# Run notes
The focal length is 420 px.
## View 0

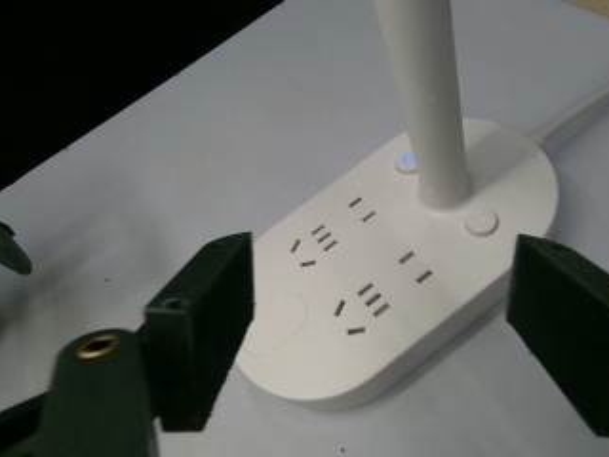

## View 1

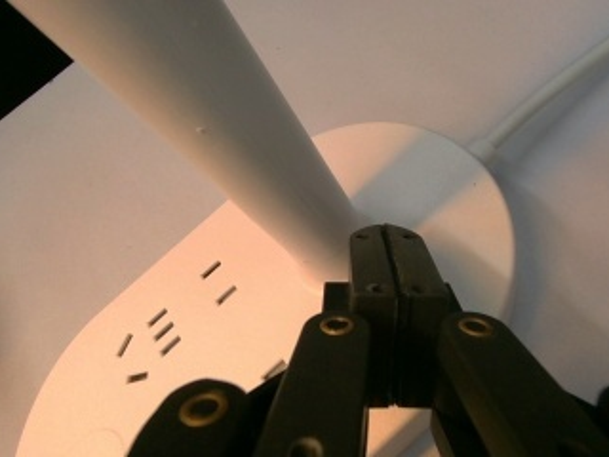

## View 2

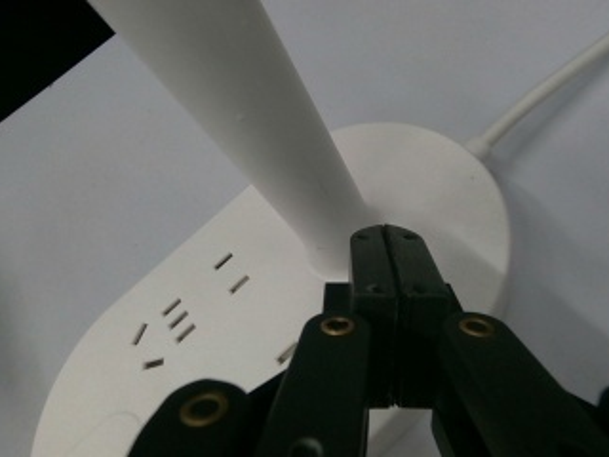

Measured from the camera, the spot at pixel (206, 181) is 223 mm away.
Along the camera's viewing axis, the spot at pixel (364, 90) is 211 mm out.
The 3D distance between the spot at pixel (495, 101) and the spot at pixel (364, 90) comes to 66 mm.
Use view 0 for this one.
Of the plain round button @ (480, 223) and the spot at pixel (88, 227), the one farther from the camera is the spot at pixel (88, 227).
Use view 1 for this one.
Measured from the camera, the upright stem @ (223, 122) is 69 mm away.
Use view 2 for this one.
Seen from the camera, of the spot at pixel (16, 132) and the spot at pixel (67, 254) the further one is the spot at pixel (16, 132).
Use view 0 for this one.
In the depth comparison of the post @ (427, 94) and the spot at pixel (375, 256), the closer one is the post @ (427, 94).
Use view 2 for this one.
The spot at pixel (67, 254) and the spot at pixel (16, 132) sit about 157 mm from each other.
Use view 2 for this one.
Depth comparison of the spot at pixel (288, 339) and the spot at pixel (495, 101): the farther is the spot at pixel (495, 101).
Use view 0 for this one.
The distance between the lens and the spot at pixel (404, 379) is 191 mm.
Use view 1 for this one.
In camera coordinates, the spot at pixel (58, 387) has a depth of 151 mm.
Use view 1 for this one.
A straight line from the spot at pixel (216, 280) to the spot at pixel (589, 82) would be 158 mm long.
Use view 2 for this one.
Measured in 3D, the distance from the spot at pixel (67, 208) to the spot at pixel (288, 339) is 197 mm.
